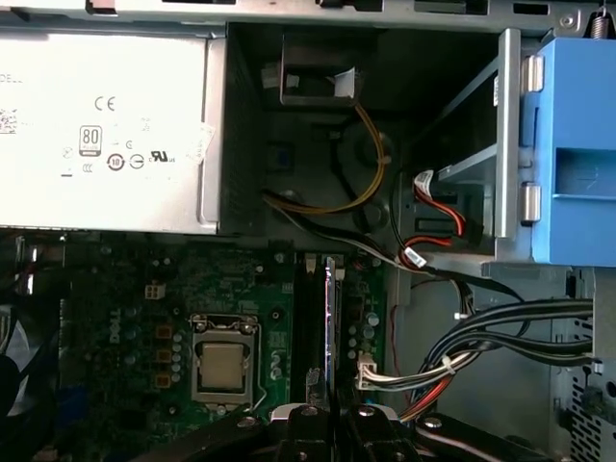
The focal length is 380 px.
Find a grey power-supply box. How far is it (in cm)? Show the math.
Location: (106, 125)
Edges: (126, 230), (133, 33)
Size in the image = sqrt((133 - 126)^2 + (230 - 33)^2) = 197 px
True size ≈ 7.6 cm
Depth = focal length * true size / size in the image = 380 * 7.6 / 197 = 14.7 cm
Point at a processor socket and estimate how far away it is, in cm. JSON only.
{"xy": [223, 366], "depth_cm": 27.9}
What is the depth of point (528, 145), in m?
0.142
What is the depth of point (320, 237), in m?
0.292
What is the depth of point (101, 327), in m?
0.286
